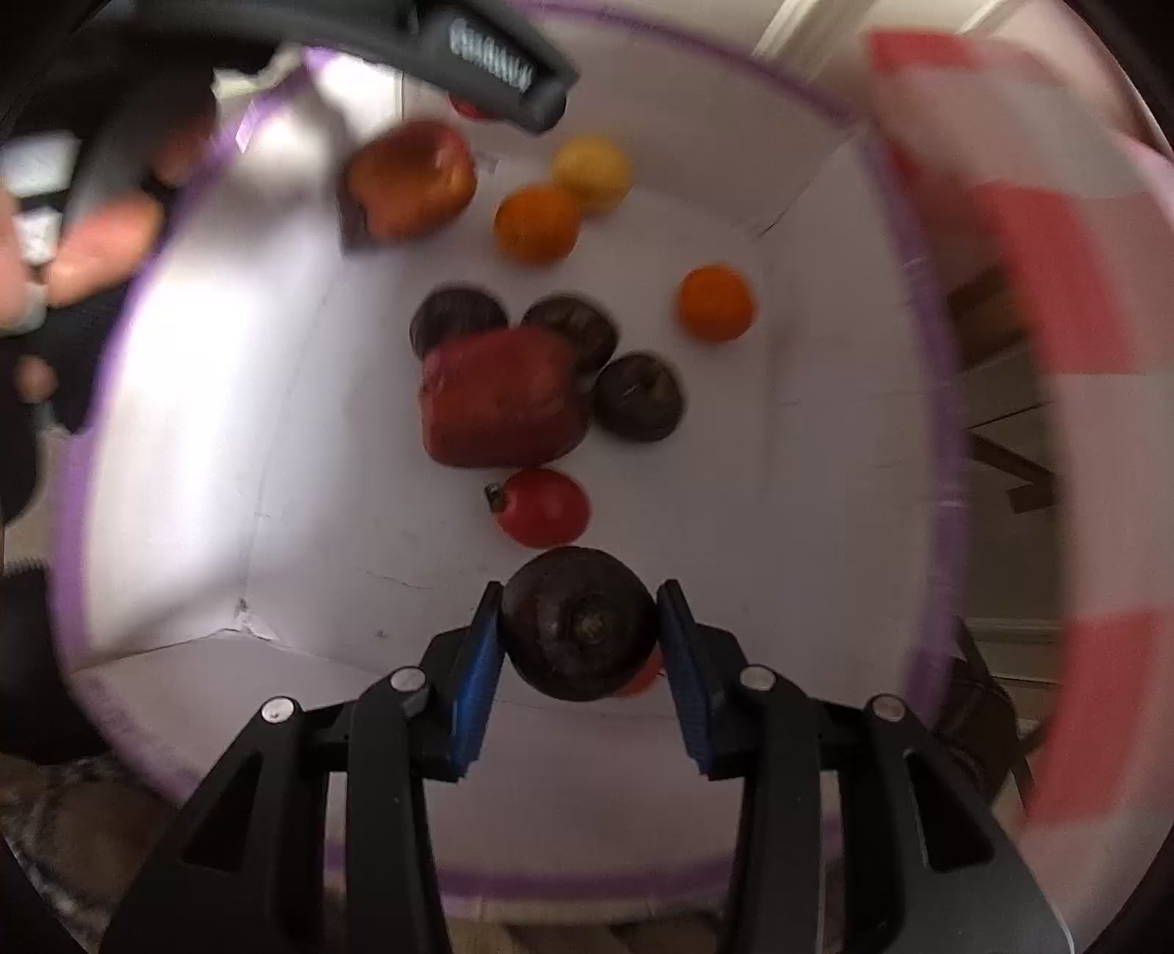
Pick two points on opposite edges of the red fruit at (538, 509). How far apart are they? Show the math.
True size ≈ 3.5 cm
Opposite edges: (501, 527), (583, 490)
Size in the image = √((583 - 501)² + (527 - 490)²) = 90 px
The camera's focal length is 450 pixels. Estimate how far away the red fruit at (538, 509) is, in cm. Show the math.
Distance from the camera = focal length × true size / size in the image = 450 × 3.5 / 90 = 17.5 cm
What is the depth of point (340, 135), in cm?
14.3
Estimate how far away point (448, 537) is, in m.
0.191
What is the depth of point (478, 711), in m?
0.082
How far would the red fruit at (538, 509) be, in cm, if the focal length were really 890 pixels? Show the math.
Distance from the camera = focal length × true size / size in the image = 890 × 3.5 / 90 = 34.6 cm
